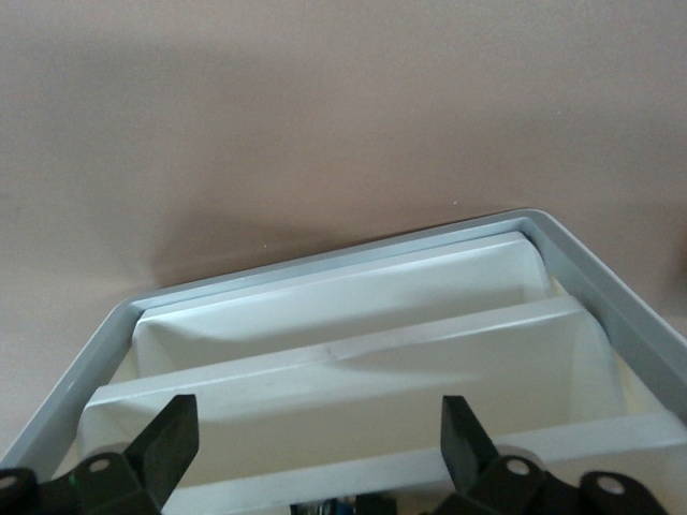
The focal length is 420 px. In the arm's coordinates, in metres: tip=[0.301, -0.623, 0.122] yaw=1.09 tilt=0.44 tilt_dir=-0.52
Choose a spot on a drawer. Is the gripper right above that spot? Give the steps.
Drawer: at (354, 354)
Spot straight below the gripper: (325, 352)
Offset right in the image ≈ 0.013 m
Offset up in the image ≈ 0.000 m
Image right, in the arm's axes = (cos(yaw), sin(yaw)) = (cos(1.09), sin(1.09)) = (0.462, 0.887)
Image up, in the arm's axes = (-sin(yaw), cos(yaw)) = (-0.887, 0.462)
Move = offset right * image right + offset up * image up = 0.013 * (0.462, 0.887) + 0.000 * (-0.887, 0.462) = (0.006, 0.012) m
Target = tip + move = (0.301, -0.623) + (0.006, 0.012) = (0.307, -0.611) m
Distance to move = sqrt(0.006^2 + 0.012^2) = 0.013 m
Lined up (within 0.02 m)? 0.013 < 0.02, so yes
